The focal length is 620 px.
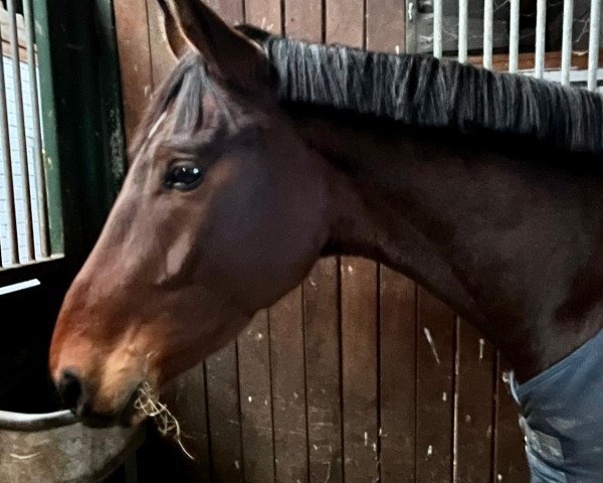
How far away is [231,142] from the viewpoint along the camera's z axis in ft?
2.23

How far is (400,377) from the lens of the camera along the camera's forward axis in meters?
1.25

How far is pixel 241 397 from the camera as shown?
1386mm

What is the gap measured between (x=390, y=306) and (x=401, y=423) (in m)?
0.25

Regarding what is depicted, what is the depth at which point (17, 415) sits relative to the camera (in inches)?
39.4

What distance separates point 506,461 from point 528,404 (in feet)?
1.99

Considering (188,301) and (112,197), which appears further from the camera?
(112,197)

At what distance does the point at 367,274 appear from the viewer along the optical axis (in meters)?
1.23

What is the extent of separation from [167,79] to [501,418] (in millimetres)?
897

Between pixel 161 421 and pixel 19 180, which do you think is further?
pixel 19 180

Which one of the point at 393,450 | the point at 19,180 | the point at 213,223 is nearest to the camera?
the point at 213,223

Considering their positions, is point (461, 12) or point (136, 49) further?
point (136, 49)

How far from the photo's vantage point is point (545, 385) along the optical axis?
2.14 feet

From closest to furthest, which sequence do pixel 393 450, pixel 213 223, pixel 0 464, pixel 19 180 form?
pixel 213 223, pixel 0 464, pixel 393 450, pixel 19 180

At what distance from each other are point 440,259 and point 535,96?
204 mm

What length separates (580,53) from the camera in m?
1.08

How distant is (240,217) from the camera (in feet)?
2.24

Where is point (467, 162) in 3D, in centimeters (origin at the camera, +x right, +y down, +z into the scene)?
(18, -9, 69)

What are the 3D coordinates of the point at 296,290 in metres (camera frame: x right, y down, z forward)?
(-0.01, 0.10, 1.28)

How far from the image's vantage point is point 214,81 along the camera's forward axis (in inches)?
26.9

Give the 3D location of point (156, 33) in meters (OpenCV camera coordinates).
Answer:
(-0.31, -0.44, 1.31)

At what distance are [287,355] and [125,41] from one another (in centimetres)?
76

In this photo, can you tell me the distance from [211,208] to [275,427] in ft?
2.72
